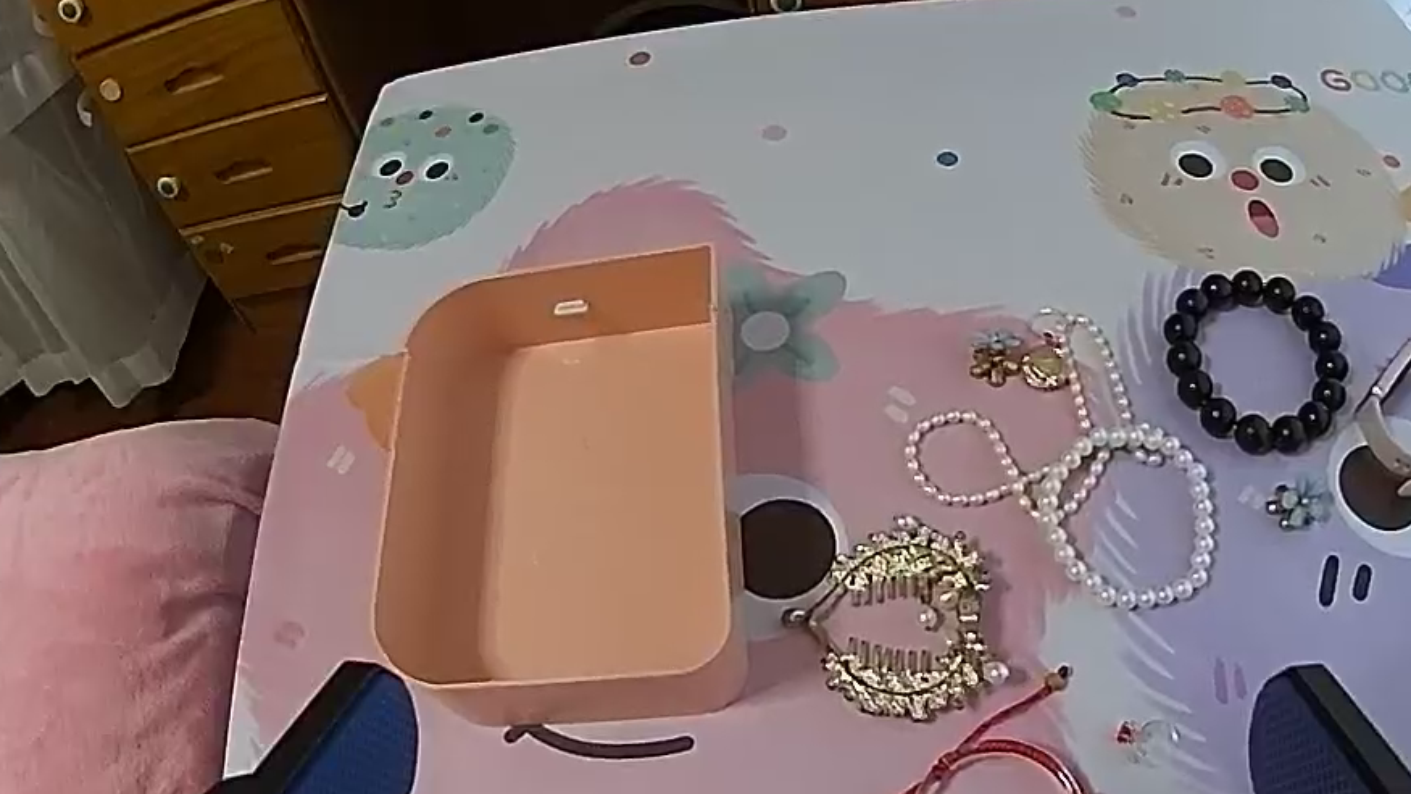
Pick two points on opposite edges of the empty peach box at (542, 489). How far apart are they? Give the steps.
Actual size ~ 13.5 cm
Edge pixels: (384, 500), (730, 478)
Size in the image = sqrt((730 - 384)**2 + (500 - 478)**2) = 347 px
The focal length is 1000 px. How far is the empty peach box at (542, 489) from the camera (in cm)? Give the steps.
Depth = focal length * actual size / size in the image = 1000 * 13.5 / 347 = 38.9 cm
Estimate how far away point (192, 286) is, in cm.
128.8
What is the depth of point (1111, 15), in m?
0.550
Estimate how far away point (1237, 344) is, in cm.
40.7
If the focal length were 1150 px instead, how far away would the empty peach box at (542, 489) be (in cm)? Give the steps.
Depth = focal length * actual size / size in the image = 1150 * 13.5 / 347 = 44.7 cm
